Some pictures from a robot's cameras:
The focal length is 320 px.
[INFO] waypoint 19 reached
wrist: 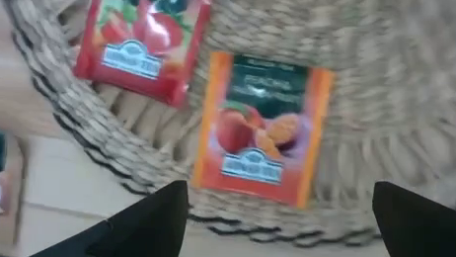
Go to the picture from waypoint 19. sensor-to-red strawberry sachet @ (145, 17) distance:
17 centimeters
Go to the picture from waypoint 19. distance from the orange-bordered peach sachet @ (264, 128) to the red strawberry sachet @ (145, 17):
9 centimeters
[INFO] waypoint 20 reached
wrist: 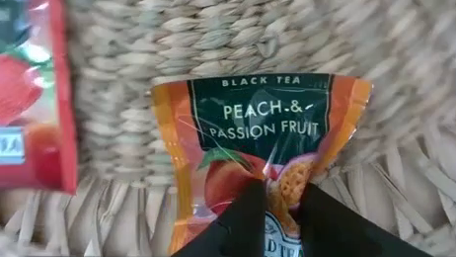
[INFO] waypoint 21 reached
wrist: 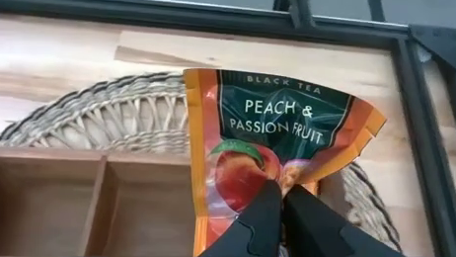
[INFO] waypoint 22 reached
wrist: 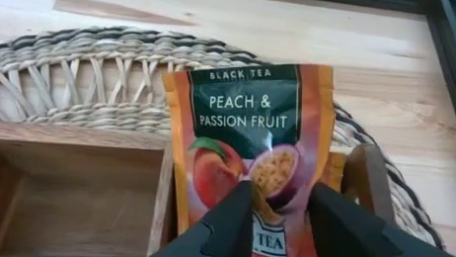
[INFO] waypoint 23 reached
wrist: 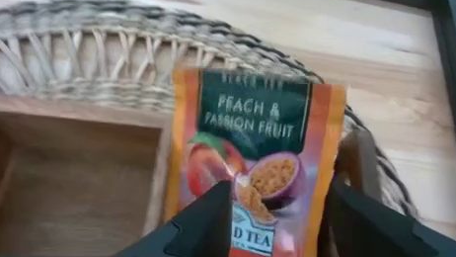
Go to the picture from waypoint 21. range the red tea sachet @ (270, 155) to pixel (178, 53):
26 centimeters
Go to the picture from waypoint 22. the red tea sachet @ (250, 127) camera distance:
11 centimeters
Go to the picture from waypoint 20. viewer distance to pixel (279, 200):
9 centimeters
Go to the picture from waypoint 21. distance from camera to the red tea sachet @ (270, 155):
11 centimeters
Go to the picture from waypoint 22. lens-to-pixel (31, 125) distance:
14 centimeters
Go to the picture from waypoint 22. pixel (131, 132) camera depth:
14 centimeters
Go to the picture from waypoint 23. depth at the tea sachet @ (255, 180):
12 centimeters
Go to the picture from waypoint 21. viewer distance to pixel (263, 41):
35 centimeters
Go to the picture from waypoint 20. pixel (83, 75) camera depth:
11 centimeters
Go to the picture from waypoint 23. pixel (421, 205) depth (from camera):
19 centimeters
